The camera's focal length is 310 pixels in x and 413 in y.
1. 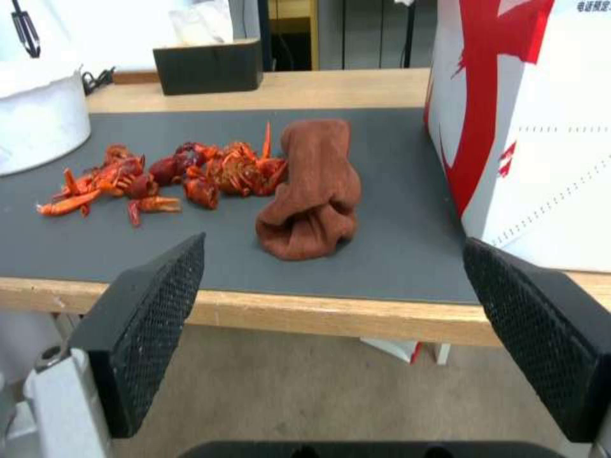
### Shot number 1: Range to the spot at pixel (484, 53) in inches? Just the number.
10

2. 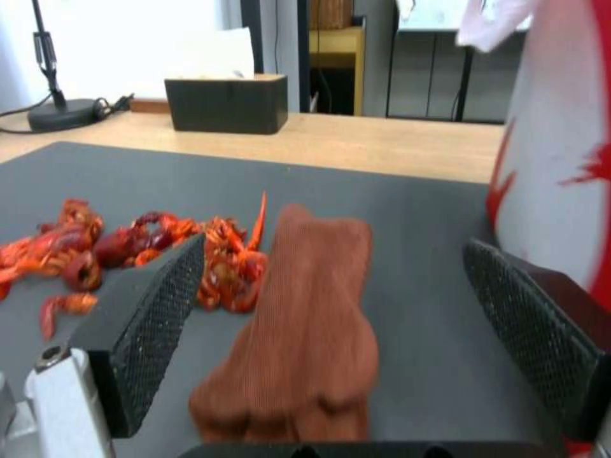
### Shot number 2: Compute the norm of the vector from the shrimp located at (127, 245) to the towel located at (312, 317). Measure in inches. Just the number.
8

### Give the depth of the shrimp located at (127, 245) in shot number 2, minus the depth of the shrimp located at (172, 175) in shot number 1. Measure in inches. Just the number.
-4

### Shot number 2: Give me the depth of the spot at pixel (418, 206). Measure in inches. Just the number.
15

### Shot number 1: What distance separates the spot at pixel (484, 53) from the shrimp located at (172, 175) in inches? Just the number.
14

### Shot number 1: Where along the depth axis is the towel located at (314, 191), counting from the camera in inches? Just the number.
11

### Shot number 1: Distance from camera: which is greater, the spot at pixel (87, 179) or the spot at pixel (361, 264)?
spot at pixel (87, 179)

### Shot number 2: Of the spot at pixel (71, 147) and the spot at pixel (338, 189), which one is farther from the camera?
spot at pixel (71, 147)

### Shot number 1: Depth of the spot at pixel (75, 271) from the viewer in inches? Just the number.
12

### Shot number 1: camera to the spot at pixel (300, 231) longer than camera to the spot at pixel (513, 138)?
yep

